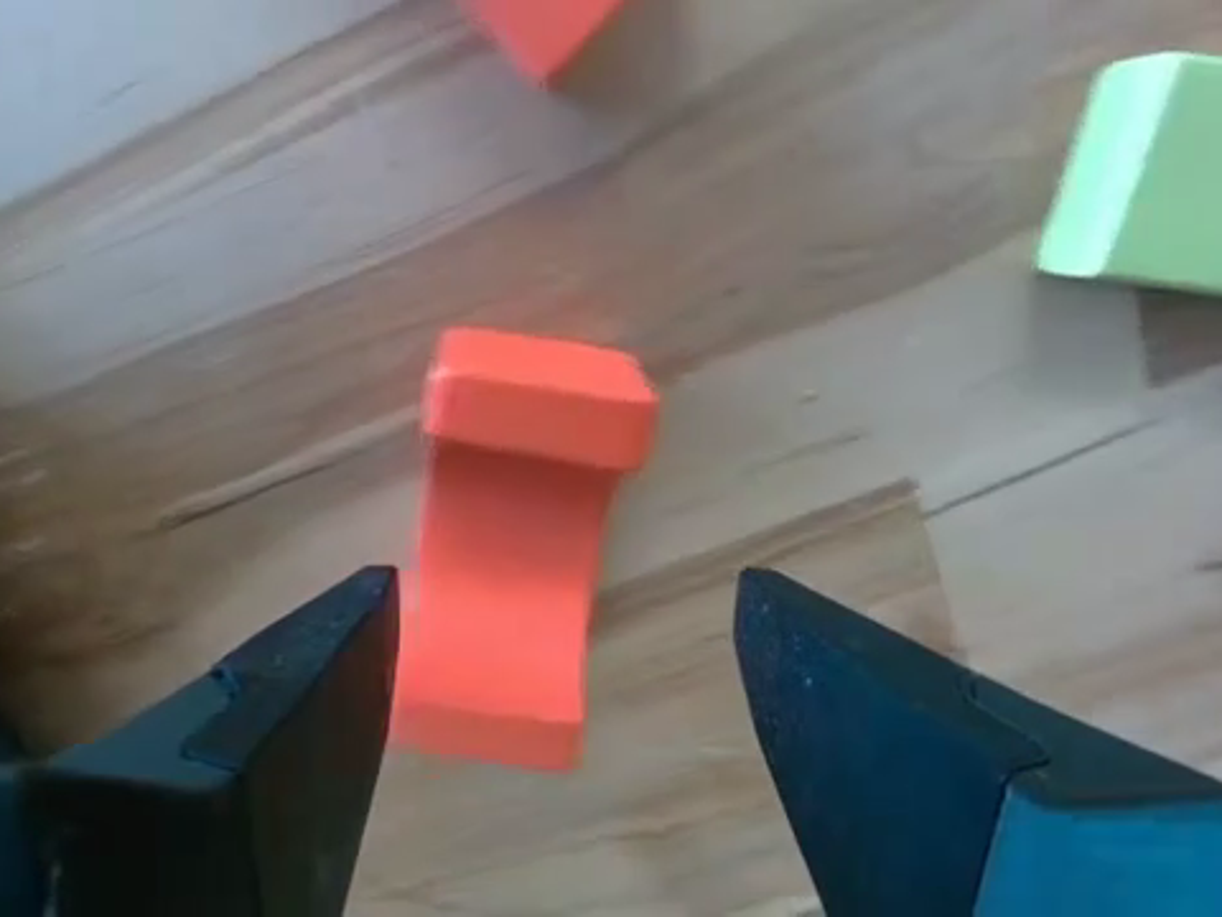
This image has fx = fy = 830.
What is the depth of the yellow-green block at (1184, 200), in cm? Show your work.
Physical span ≈ 3.0 cm
Opposite edges: (1174, 288), (1203, 55)
Span in the image = √((1203 − 1174)² + (288 − 55)²) = 235 px
Distance = focal length × physical span / span in the image = 830 × 3.0 / 235 = 10.6 cm
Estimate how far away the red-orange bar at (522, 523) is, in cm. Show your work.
Physical span ≈ 6.5 cm
Opposite edges: (487, 759), (550, 341)
Span in the image = √((550 − 487)² + (759 − 341)²) = 423 px
Distance = focal length × physical span / span in the image = 830 × 6.5 / 423 = 12.8 cm
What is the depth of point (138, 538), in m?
0.14
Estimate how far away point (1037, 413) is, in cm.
13.5
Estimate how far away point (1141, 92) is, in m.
0.11
